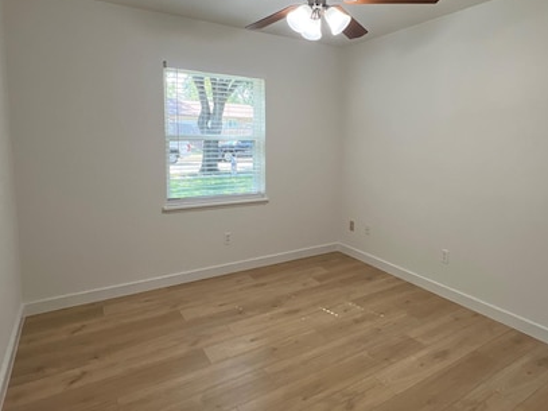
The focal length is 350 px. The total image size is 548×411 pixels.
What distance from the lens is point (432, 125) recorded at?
3001mm

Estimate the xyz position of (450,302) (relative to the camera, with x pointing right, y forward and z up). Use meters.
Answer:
(1.51, 2.99, -0.81)

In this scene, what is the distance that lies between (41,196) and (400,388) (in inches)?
111

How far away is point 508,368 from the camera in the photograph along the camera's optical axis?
7.08 ft

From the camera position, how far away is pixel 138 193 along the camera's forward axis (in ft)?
10.3

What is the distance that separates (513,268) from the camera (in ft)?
8.37

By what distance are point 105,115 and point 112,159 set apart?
1.19 ft

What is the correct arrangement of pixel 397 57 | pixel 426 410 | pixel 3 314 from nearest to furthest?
pixel 426 410 → pixel 3 314 → pixel 397 57

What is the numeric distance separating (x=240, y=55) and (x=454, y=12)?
1924mm

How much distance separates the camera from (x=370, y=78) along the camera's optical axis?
11.7ft

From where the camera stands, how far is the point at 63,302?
9.84ft

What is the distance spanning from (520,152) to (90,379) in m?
3.14

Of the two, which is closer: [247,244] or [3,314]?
[3,314]

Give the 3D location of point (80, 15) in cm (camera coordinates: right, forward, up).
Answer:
(-147, 268, 146)

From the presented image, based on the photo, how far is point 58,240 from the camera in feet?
9.59

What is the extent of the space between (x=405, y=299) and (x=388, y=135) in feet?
5.18

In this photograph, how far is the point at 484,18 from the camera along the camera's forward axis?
2.48 metres

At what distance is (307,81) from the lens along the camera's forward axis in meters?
3.74

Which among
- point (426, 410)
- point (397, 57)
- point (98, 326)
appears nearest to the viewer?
point (426, 410)

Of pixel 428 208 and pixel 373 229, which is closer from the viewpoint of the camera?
pixel 428 208

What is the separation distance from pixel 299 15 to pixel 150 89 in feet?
5.36

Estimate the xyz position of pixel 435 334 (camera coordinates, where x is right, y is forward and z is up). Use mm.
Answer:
(1159, 2525, -906)

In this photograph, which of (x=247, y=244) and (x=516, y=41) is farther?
(x=247, y=244)
